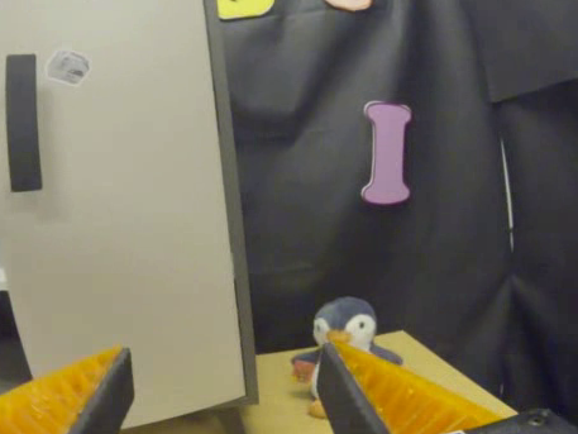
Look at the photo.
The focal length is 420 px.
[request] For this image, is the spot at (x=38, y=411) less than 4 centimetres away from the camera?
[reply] No
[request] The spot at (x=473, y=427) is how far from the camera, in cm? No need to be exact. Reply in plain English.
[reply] From the lens, the spot at (x=473, y=427) is about 9 centimetres away.
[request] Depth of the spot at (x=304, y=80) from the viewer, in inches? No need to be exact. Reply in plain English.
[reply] Seen from the camera, the spot at (x=304, y=80) lies at a depth of 38 inches.
